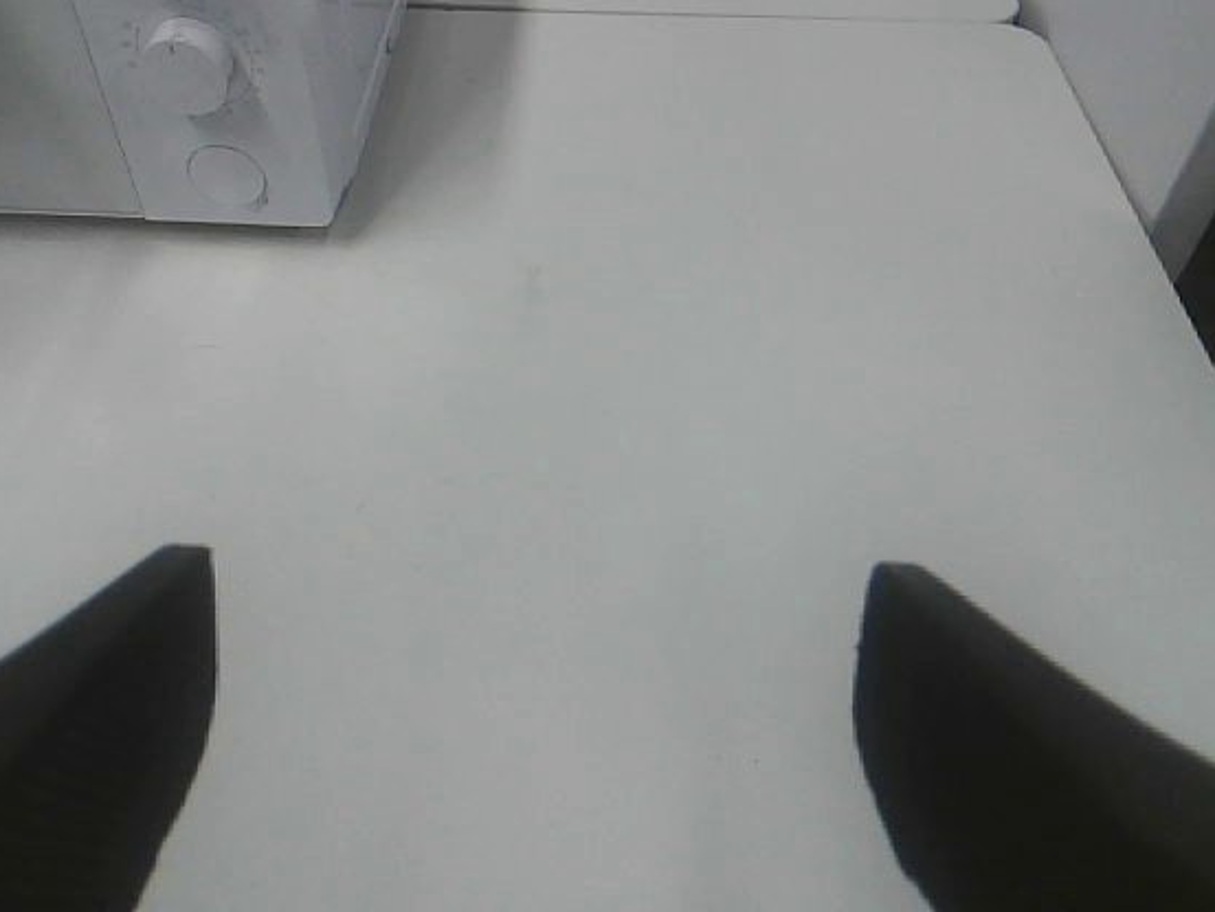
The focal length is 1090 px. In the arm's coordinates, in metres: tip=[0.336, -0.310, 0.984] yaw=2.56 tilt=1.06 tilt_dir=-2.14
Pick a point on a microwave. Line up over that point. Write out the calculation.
Microwave: pixel (150, 38)
Going straight down, the gripper lands: below the image
Offset right in the image ≈ -0.161 m
Offset up in the image ≈ 0.340 m
Image right, in the arm's axes = (cos(yaw), sin(yaw)) = (cos(2.56), sin(2.56)) = (-0.836, 0.549)
Image up, in the arm's axes = (-sin(yaw), cos(yaw)) = (-0.549, -0.836)
Move = offset right · image right + offset up · image up = -0.161 · (-0.836, 0.549) + 0.340 · (-0.549, -0.836) = (-0.052, -0.373) m
Goal = tip + move = (0.336, -0.310) + (-0.052, -0.373) = (0.284, -0.683) m
Distance to move = √((-0.052)² + (-0.373)²) = 0.377 m
Lined up already (within 0.02 m)? 0.377 ≥ 0.02, so no
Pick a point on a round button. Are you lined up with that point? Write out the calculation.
Round button: pixel (225, 174)
Going straight down, the gripper lands: below the image
Offset right in the image ≈ -0.145 m
Offset up in the image ≈ 0.335 m
Image right, in the arm's axes = (cos(yaw), sin(yaw)) = (cos(2.56), sin(2.56)) = (-0.836, 0.549)
Image up, in the arm's axes = (-sin(yaw), cos(yaw)) = (-0.549, -0.836)
Move = offset right · image right + offset up · image up = -0.145 · (-0.836, 0.549) + 0.335 · (-0.549, -0.836) = (-0.063, -0.360) m
Goal = tip + move = (0.336, -0.310) + (-0.063, -0.360) = (0.273, -0.670) m
Distance to move = √((-0.063)² + (-0.360)²) = 0.365 m
Lined up (within 0.02 m)? 0.365 ≥ 0.02, so no
